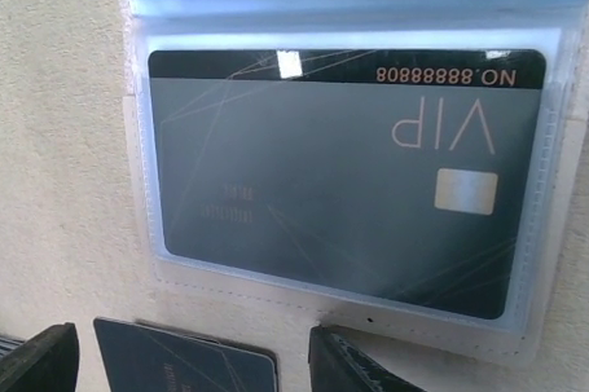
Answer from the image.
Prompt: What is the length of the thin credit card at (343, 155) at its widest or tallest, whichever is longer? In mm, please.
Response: My estimate is 86 millimeters.

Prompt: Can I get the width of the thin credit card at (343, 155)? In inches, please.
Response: Best guess: 2.1 inches.

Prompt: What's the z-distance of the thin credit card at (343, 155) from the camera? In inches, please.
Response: The depth is 4.7 inches.

